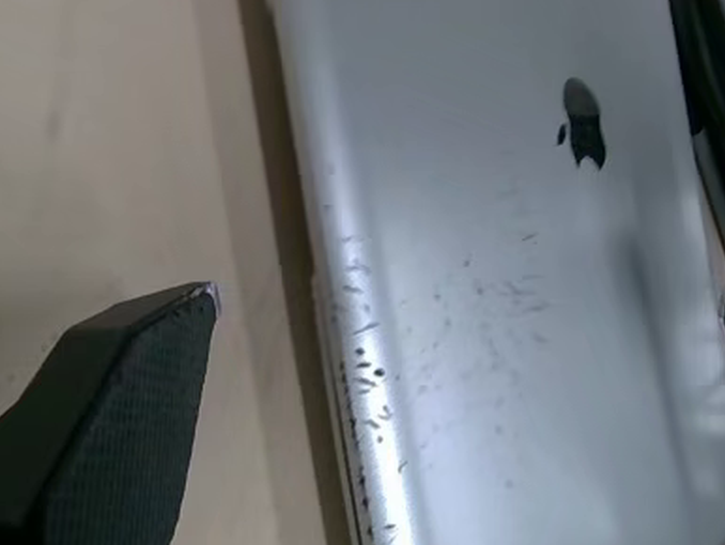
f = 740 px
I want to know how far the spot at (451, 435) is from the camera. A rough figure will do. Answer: Relative to the camera, the spot at (451, 435) sits at a depth of 6 inches.
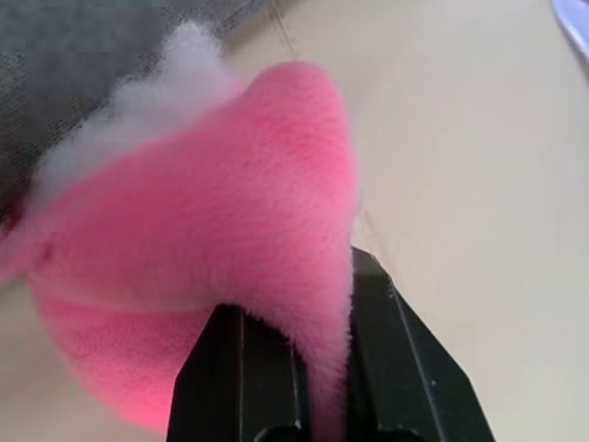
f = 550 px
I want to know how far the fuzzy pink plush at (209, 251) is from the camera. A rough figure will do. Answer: Relative to the camera, the fuzzy pink plush at (209, 251) sits at a depth of 3 inches.
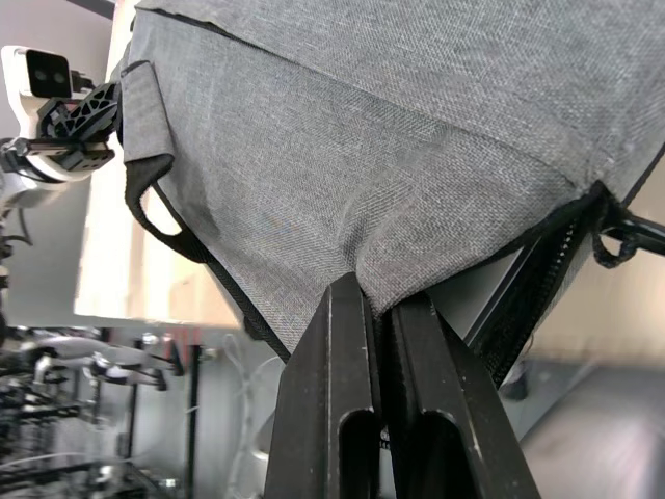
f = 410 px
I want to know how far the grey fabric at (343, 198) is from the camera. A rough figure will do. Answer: Relative to the camera, the grey fabric at (343, 198) sits at a depth of 4 inches.
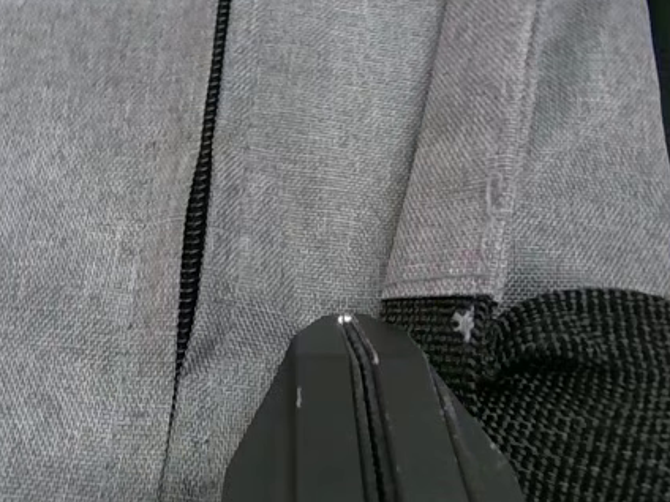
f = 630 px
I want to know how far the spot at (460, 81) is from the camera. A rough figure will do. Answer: Relative to the camera, the spot at (460, 81) sits at a depth of 4 inches.
